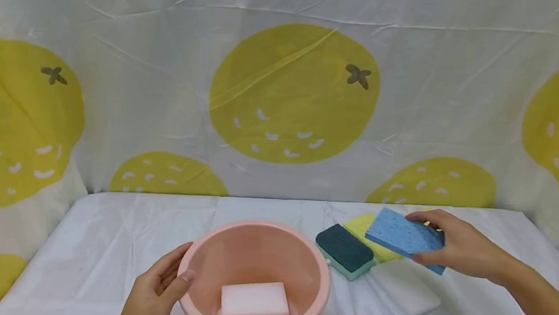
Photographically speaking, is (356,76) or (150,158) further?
(150,158)

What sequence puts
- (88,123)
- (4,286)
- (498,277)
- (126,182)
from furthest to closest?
1. (126,182)
2. (88,123)
3. (4,286)
4. (498,277)

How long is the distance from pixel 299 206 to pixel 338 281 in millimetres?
215

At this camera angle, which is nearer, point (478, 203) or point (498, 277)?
point (498, 277)

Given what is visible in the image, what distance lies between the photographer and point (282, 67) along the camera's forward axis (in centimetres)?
61.1

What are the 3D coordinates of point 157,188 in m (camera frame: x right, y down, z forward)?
(-0.293, 0.082, 0.787)

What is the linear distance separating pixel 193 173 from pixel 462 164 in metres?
0.581

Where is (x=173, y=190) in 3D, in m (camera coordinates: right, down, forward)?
(-0.252, 0.088, 0.788)

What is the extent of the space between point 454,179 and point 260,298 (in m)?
0.507

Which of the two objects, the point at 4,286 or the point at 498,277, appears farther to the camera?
the point at 4,286

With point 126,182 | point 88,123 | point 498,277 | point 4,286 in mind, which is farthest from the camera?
point 126,182

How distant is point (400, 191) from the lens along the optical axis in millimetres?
775

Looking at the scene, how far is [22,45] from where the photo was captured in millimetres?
544

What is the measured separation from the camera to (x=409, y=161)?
73.9cm

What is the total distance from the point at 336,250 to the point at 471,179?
1.202 ft

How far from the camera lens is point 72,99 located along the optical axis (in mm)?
665

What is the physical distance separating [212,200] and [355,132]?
36.5 cm

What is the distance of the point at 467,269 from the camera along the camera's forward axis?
0.479 metres

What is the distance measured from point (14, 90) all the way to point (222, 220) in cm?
48.0

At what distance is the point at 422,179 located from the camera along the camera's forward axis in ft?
2.506

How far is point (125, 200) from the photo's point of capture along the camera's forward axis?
77.3 cm

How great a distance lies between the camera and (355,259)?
61.6 cm

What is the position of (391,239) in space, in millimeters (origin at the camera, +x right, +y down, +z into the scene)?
(173, 141, 547)
